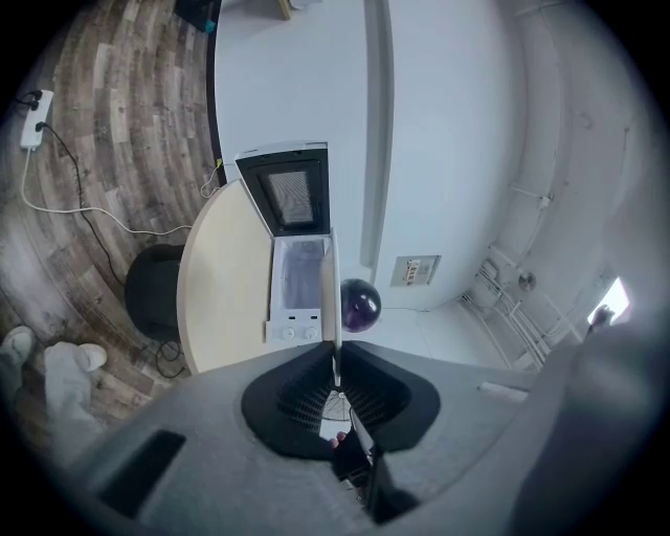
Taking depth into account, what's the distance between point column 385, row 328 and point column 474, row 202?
177.9 cm.
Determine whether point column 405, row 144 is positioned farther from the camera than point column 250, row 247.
Yes.
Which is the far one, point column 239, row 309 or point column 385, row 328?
Point column 385, row 328.
